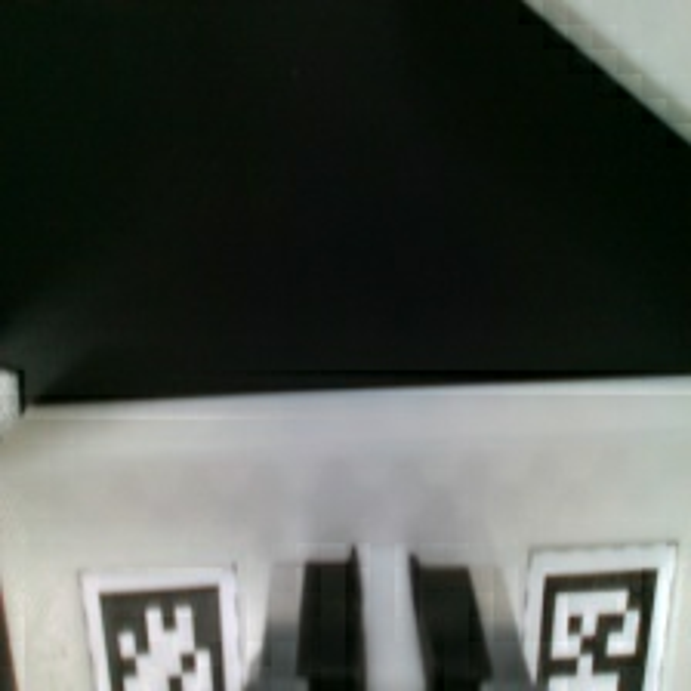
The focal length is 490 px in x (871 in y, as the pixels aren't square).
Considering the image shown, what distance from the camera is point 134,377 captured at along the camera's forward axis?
0.09 metres

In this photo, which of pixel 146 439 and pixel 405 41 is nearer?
pixel 405 41

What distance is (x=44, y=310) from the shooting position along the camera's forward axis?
87mm

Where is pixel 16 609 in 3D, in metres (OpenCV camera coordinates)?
(-0.072, 0.033, 0.105)

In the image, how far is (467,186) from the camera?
0.282ft

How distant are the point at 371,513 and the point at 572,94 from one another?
60 mm

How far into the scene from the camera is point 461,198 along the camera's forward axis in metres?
0.09

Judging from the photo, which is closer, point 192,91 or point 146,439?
point 192,91

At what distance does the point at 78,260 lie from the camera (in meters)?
0.09

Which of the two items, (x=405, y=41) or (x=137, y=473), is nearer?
(x=405, y=41)

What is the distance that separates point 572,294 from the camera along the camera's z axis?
91 millimetres

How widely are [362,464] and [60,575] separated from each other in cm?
6.6

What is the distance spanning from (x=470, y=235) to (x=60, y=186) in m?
0.07

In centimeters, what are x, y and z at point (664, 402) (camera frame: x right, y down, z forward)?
(6.3, 0.7, 9.7)

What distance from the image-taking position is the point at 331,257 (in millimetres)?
87

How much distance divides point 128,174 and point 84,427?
35mm

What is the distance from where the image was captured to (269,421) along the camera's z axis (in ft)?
0.33

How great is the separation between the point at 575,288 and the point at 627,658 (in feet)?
0.18

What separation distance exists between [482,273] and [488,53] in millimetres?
21

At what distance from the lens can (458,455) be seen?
0.338ft

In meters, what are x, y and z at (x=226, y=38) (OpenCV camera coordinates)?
(-0.020, -0.028, 0.079)
